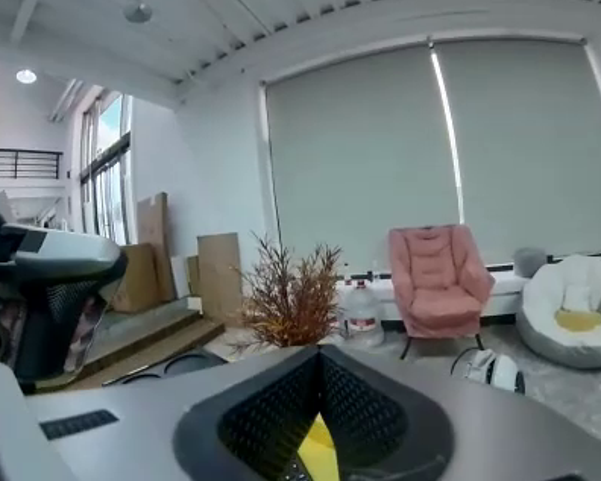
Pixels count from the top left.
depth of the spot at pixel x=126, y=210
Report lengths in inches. 150.2 inches
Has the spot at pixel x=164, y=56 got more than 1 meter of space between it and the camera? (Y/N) Y
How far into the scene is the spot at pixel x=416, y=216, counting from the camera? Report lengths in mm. 1760 millimeters
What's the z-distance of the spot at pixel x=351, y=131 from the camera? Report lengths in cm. 190.4 centimeters
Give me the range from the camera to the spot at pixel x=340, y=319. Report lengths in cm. 177.1 centimeters
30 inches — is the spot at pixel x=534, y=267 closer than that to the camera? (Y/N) N
